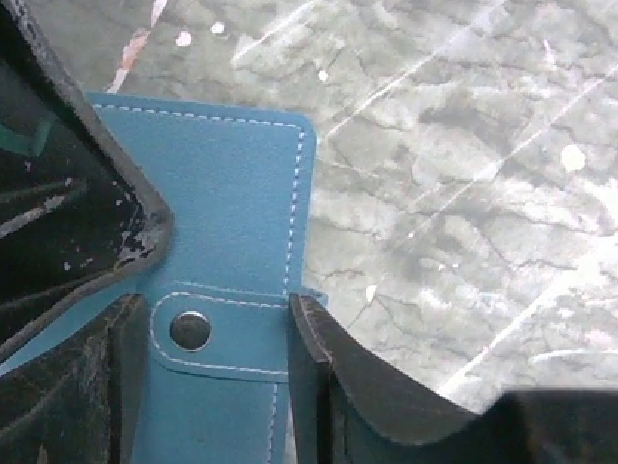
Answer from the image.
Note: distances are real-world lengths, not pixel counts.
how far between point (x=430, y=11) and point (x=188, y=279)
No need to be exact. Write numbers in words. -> ninety-three millimetres
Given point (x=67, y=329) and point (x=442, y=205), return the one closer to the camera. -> point (x=67, y=329)
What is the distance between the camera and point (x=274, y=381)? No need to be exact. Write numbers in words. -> one hundred fifty-seven millimetres
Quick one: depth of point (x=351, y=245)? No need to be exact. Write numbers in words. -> one hundred seventy-three millimetres
